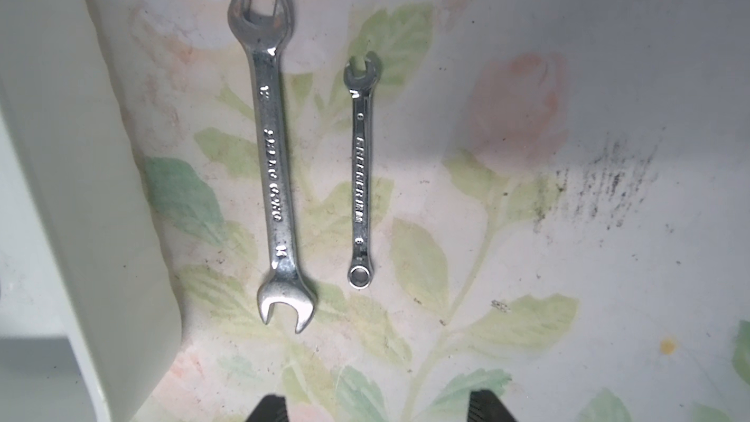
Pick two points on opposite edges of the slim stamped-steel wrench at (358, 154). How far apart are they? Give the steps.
True size ≈ 9.3 cm
Edges: (354, 286), (362, 75)
Size in pixels = √((362 - 354)² + (286 - 75)²) = 211 px
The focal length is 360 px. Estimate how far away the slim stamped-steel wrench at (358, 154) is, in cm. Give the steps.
Distance from the camera = focal length × true size / size in pixels = 360 × 9.3 / 211 = 15.9 cm
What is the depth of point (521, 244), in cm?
16.5
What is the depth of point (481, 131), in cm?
15.6
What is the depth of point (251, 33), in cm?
15.4
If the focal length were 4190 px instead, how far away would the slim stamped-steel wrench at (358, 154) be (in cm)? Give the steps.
Distance from the camera = focal length × true size / size in pixels = 4190 × 9.3 / 211 = 184.7 cm
